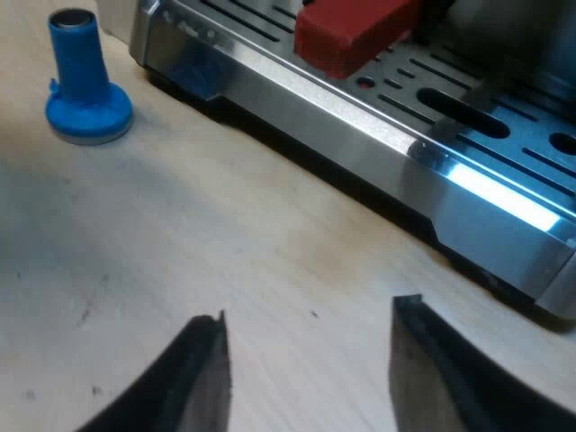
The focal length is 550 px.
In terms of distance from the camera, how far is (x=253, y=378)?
25.5 centimetres

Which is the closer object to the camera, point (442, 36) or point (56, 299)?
point (56, 299)

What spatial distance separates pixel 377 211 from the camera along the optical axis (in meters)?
0.338

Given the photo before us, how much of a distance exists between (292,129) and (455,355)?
0.255 metres

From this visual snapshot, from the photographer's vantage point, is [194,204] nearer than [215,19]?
Yes

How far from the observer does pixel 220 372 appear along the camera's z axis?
0.376 ft

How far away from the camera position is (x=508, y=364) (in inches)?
10.88

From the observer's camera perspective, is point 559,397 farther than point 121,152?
No

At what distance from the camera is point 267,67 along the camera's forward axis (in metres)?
0.333

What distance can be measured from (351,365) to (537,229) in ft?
0.365

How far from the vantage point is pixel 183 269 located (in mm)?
292

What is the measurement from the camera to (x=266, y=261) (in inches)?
11.87

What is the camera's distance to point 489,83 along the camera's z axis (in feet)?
1.126

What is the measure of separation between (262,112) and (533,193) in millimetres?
164

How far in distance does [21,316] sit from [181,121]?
166mm

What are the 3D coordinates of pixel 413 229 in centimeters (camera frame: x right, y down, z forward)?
(7.0, 0.2, 33.1)

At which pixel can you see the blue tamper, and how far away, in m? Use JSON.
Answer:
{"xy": [85, 85], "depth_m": 0.325}

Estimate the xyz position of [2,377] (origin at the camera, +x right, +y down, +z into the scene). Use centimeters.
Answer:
(-12.9, 6.6, 24.2)
